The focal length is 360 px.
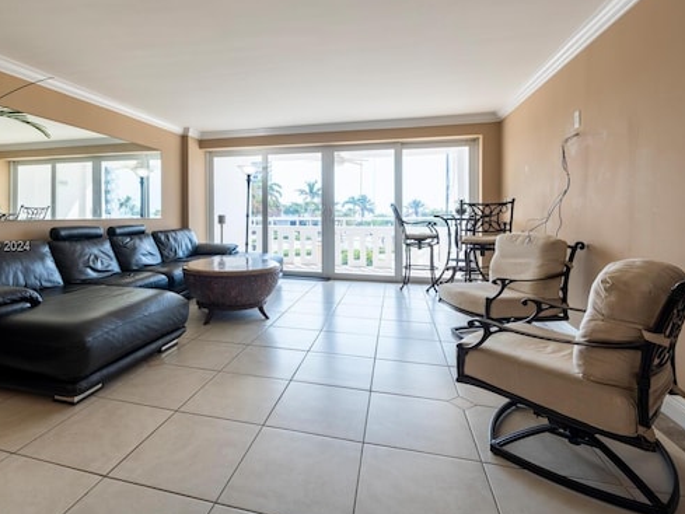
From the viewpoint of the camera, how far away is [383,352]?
2.76 m

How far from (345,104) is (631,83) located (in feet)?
9.19

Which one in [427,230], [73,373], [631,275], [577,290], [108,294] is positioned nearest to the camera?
[631,275]

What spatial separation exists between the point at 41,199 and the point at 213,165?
293 centimetres

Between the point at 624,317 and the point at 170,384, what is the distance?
221 cm

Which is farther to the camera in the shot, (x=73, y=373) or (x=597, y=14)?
(x=597, y=14)

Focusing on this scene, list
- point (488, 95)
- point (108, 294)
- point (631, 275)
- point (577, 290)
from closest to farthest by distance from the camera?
point (631, 275)
point (108, 294)
point (577, 290)
point (488, 95)

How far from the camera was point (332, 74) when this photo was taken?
3478 millimetres

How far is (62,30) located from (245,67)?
142 centimetres

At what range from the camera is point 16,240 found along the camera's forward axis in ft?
10.0

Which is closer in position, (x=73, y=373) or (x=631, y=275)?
(x=631, y=275)

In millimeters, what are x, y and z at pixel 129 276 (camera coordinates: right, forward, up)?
(-2107, 3328, -191)

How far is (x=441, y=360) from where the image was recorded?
264 cm

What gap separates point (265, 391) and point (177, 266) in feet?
7.93

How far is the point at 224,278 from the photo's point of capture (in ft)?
10.2

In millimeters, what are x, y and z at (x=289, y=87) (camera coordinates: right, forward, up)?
(-593, 3767, 1815)

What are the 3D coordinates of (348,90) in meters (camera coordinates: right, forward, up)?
(0.03, 3.93, 1.83)

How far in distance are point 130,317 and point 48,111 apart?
265 cm

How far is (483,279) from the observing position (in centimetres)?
444

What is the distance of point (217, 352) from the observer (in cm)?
262

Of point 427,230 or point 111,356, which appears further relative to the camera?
point 427,230

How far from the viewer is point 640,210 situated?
2.30 metres

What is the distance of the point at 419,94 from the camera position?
4172mm
